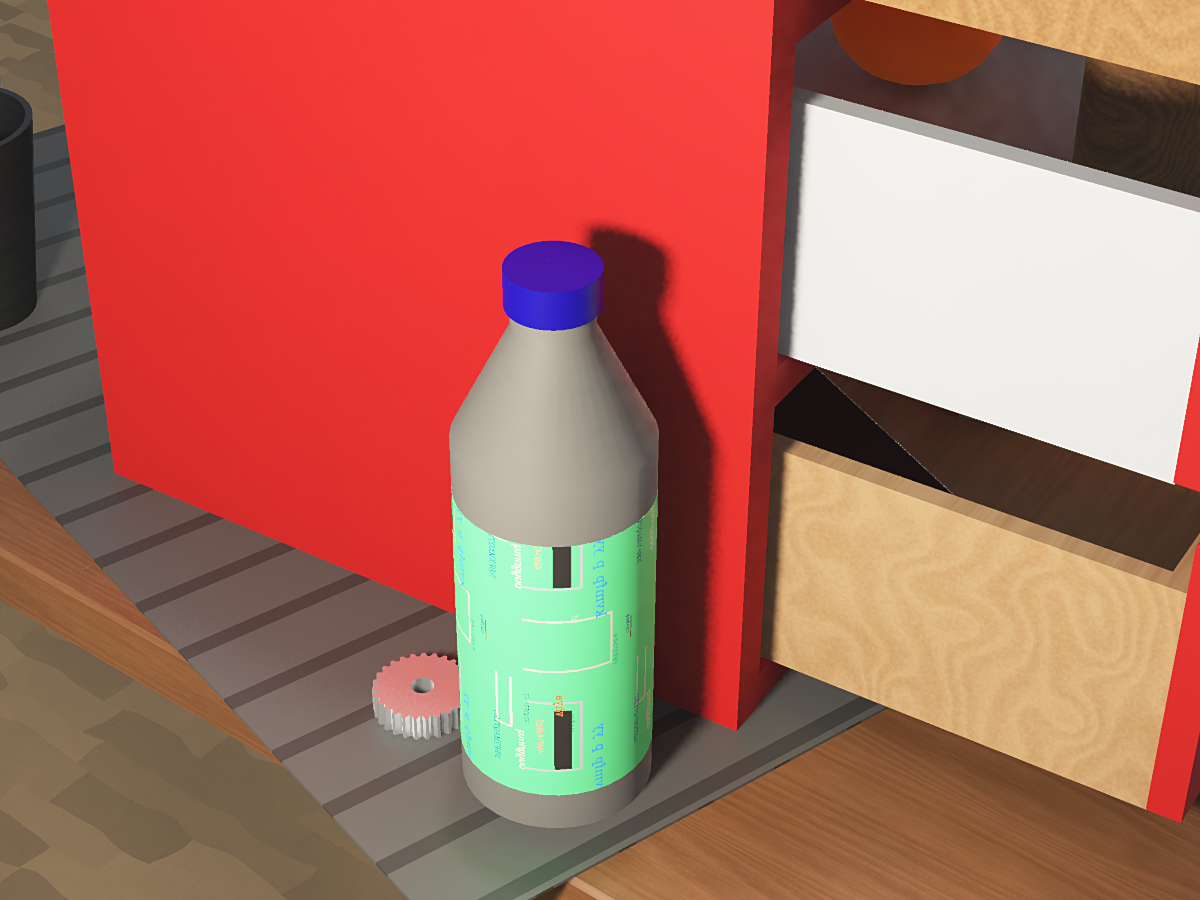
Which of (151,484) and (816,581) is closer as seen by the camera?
(816,581)

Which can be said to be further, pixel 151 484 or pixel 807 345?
pixel 151 484

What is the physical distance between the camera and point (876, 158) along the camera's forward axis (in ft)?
2.27

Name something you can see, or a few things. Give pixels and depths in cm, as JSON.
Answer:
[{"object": "bottle", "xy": [555, 555], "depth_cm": 70.7}]

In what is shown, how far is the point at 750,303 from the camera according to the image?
71.4 centimetres

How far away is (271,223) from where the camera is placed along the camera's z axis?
0.81m

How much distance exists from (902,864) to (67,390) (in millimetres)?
424

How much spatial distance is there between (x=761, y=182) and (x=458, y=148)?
0.11 meters

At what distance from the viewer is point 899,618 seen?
77.8 centimetres

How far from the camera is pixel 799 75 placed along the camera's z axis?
2.973 feet

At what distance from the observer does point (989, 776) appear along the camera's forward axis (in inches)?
31.35

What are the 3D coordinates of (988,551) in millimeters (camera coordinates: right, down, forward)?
(124, 32, 743)

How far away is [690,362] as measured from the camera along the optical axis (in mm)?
739

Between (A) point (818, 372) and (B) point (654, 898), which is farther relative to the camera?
(A) point (818, 372)

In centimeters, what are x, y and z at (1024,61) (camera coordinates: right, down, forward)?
(16.7, -15.3, 91.7)

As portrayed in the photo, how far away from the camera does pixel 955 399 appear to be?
2.362 feet

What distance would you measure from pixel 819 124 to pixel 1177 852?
0.27 metres

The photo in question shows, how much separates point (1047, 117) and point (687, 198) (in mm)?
228
